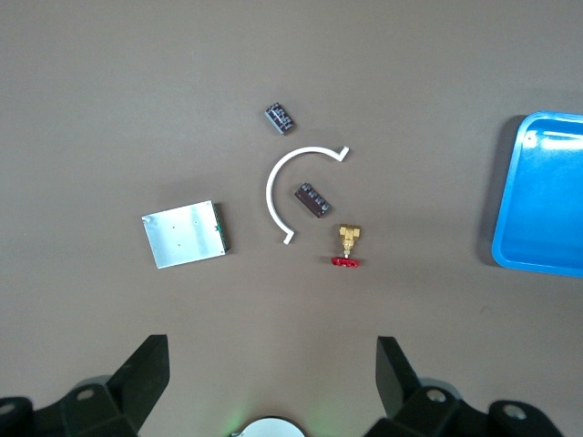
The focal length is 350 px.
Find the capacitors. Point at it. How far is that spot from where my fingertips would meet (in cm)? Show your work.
Where the fingertips would meet: at (272, 355), depth ≈ 16.4 cm
Capacitors: at (280, 118), depth ≈ 58.7 cm
Ahead = object depth − fingertip depth = 58.7 − 16.4 = 42.3 cm
Right of the fingertips ≈ -1.3 cm
Down from the fingertips ≈ -23.5 cm
Total distance = √(ahead² + right² + down²) = √(42.3² + (-1.3)² + (-23.5)²) = 48.4 cm
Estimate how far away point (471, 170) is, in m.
0.609
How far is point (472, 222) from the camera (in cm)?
62.4
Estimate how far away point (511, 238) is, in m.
0.623
